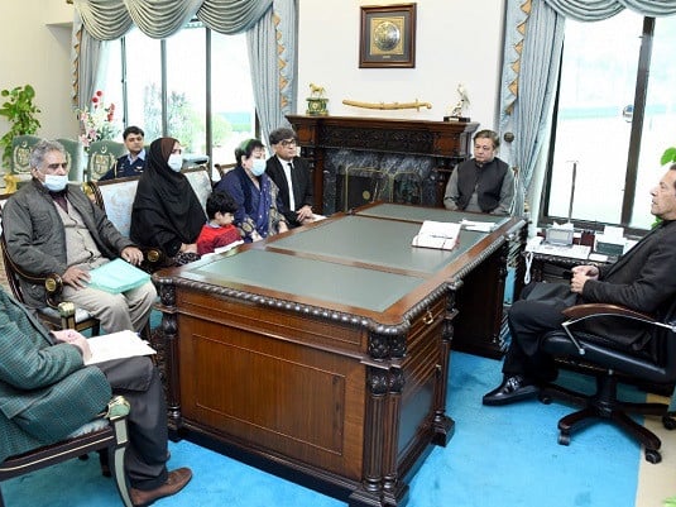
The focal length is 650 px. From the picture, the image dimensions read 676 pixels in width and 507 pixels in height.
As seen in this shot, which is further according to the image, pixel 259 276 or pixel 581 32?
pixel 581 32

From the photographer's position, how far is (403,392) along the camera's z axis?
88.2 inches

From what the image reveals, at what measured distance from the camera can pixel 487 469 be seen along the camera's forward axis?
2518 mm

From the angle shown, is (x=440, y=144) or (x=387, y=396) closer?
(x=387, y=396)

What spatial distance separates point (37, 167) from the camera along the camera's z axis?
301cm

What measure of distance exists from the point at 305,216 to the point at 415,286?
6.74 ft

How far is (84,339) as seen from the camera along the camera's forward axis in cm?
212

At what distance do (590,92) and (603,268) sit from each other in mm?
2622

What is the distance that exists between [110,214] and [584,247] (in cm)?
264

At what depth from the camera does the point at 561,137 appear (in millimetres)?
5503

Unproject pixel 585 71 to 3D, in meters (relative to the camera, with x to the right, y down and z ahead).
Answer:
(1.99, -1.46, 5.30)

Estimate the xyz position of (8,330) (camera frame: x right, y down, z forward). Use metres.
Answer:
(-0.90, 0.21, 1.74)

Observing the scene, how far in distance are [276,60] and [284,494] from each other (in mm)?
4816

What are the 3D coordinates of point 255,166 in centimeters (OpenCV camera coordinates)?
(-48, -51, 381)

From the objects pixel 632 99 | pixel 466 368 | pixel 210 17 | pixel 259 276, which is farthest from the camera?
pixel 210 17

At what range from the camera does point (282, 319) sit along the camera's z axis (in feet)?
7.17

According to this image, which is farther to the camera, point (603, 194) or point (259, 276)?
point (603, 194)

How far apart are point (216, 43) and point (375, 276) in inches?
208

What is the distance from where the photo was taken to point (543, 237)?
382 cm

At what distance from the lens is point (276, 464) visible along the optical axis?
2.38 metres

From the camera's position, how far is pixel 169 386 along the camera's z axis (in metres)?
2.57

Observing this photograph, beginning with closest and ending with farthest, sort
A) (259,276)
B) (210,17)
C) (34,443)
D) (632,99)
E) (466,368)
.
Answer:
(34,443), (259,276), (466,368), (632,99), (210,17)

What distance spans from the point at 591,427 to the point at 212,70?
18.3 feet
